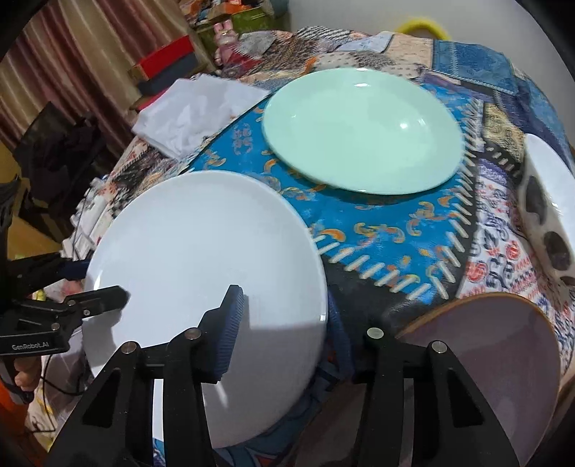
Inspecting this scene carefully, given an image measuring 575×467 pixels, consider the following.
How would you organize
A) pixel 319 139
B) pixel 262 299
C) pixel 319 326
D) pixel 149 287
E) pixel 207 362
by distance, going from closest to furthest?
pixel 207 362 < pixel 319 326 < pixel 262 299 < pixel 149 287 < pixel 319 139

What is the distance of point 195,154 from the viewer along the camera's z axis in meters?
0.19

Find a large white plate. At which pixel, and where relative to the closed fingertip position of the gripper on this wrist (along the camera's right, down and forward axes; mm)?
[201, 252], offset (-56, -27, 19)

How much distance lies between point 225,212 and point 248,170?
46 millimetres

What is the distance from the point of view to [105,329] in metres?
0.13

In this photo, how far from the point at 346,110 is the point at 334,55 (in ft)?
1.09

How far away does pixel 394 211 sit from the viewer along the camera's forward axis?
12.9 centimetres

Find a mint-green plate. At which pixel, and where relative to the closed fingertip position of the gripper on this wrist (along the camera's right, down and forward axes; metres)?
(363, 129), offset (0.071, -0.132, 0.039)

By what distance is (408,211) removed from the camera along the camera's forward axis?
0.412 feet

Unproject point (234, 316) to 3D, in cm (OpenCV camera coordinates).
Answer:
(-2.1, 3.5, 9.4)

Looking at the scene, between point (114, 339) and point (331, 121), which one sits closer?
point (114, 339)

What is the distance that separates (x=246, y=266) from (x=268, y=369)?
6.3cm

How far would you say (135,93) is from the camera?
3.151ft

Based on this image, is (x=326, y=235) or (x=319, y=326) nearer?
(x=319, y=326)

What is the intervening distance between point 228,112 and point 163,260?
0.44m

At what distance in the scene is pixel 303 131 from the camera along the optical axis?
0.17m

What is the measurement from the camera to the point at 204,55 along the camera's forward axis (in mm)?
1069

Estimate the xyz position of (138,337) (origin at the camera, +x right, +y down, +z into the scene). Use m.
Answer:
(-0.106, 0.074, 0.128)

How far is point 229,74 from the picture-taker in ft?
2.12
